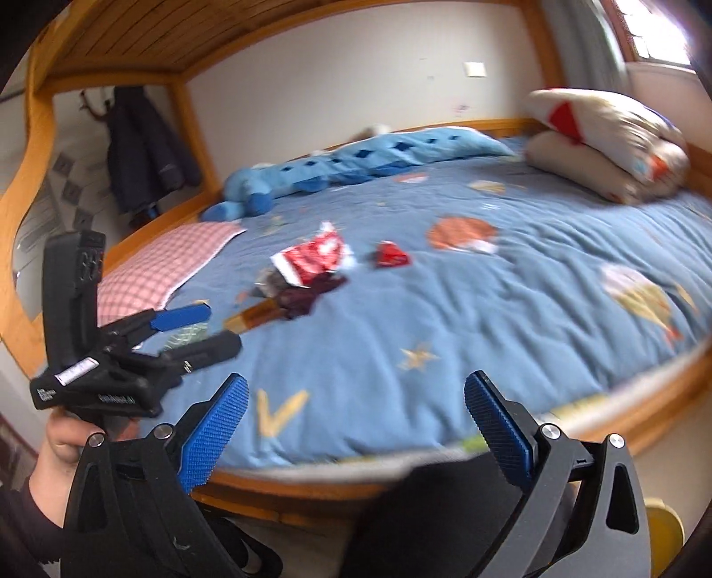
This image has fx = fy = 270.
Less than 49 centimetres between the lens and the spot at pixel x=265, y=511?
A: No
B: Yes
B
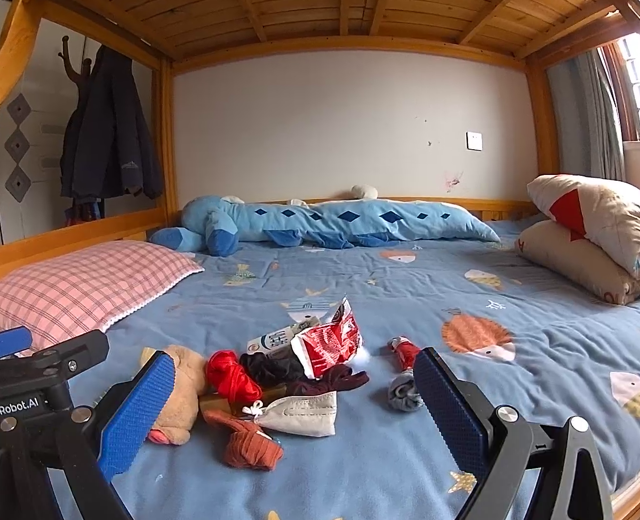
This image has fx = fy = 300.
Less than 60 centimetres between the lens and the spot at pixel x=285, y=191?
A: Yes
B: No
B
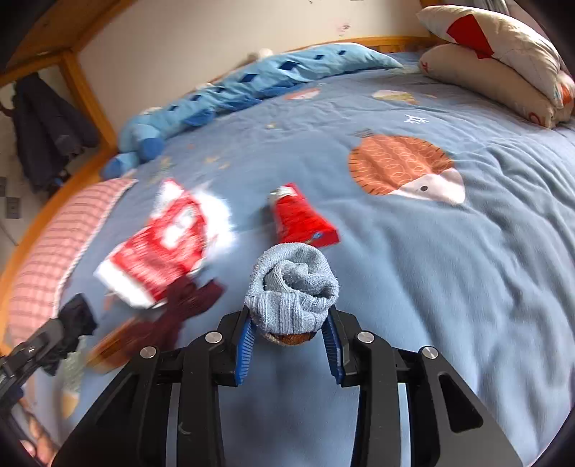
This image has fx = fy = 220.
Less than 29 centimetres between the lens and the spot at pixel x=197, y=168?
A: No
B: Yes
A
